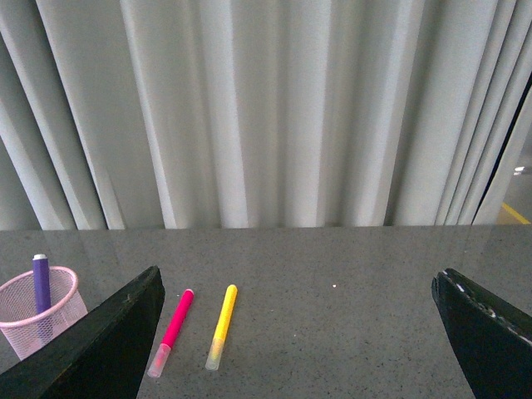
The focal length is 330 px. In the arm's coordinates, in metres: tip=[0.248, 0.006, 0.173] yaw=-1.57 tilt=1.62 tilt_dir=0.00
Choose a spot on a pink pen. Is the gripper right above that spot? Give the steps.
Pink pen: pixel (167, 342)
Spot straight below the gripper: below the image
Gap right in the image ≈ -0.139 m
Gap up in the image ≈ 0.205 m
Image right, in the arm's axes = (cos(yaw), sin(yaw)) = (cos(-1.57), sin(-1.57)) = (0.001, -1.000)
Image up, in the arm's axes = (-sin(yaw), cos(yaw)) = (1.000, 0.001)
Move = gap right × image right + gap up × image up = -0.139 × (0.001, -1.000) + 0.205 × (1.000, 0.001) = (0.205, 0.139) m
Goal = tip + move = (0.248, 0.006) + (0.205, 0.139) = (0.453, 0.145) m
Length of the move = √(0.205² + 0.139²) = 0.248 m
Lined up (within 0.02 m)? 0.248 ≥ 0.02, so no
